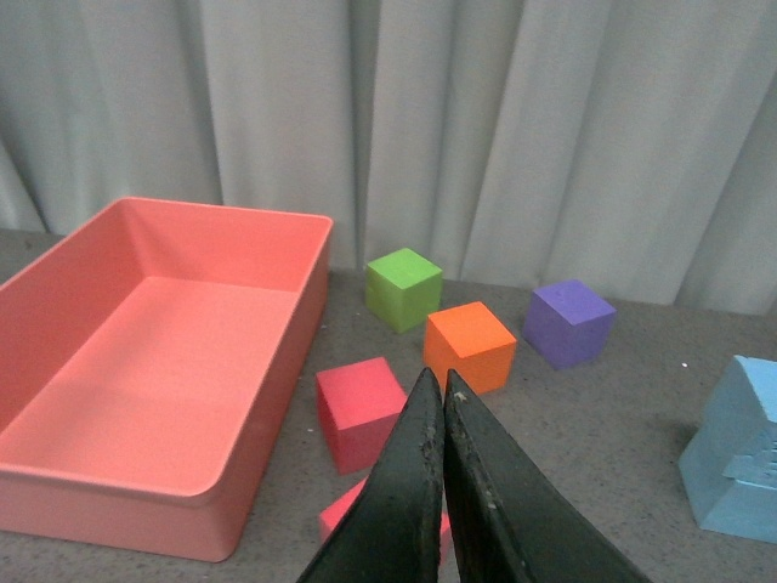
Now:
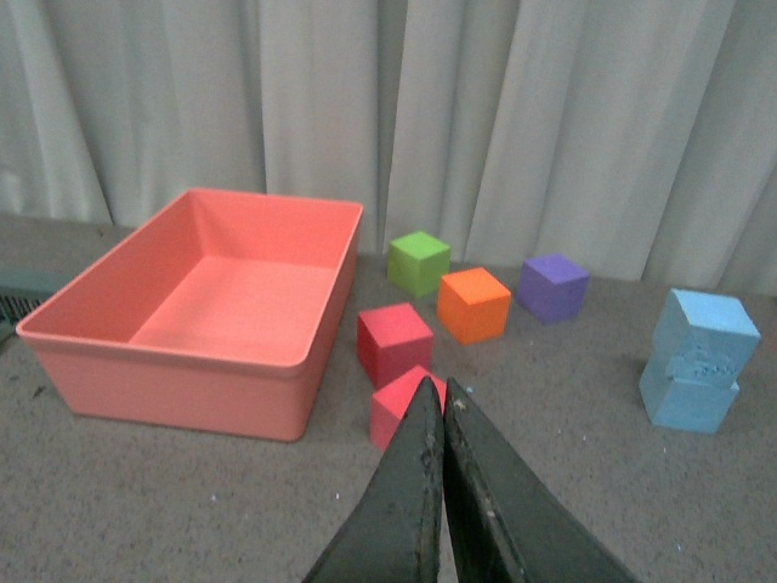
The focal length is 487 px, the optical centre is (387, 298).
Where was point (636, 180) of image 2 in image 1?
[678, 188]
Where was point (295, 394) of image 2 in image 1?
[209, 521]
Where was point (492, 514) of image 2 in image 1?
on the gripper
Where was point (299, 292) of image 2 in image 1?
[255, 325]
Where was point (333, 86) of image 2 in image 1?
[294, 67]
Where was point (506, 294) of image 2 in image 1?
[510, 341]
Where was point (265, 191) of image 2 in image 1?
[219, 193]
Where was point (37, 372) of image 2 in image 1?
out of view
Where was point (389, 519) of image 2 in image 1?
on the gripper
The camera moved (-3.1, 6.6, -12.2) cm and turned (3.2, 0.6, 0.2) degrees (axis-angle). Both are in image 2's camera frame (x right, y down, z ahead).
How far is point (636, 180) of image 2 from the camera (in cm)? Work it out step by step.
In image 1: (678, 188)
Lens distortion: small
Corrected for the turn = (678, 188) rotated by (-3.2, -0.6, -0.2) degrees = (668, 216)
Disparity in y = 216 - 180 = 36 px
Pixels from centre = 216 - 298 = -82 px
Depth = (focal length · move down - pixels from centre · move ahead) / disparity = (487 · 6.6 - (-82) · (-12.2)) / 36 = (3214.2 - 1000.4) / 36 = 2213.8 / 36 = 61.5 cm
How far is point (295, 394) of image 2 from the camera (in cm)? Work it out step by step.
In image 1: (209, 521)
Lens distortion: small
Corrected for the turn = (209, 521) rotated by (-3.2, -0.6, -0.2) degrees = (199, 556)
Disparity in y = 556 - 394 = 162 px
Pixels from centre = 556 - 298 = 258 px
Depth = (focal length · move down - pixels from centre · move ahead) / disparity = (487 · 6.6 - 258 · (-12.2)) / 162 = (3214.2 - (-3147.6)) / 162 = 6361.8 / 162 = 39.3 cm
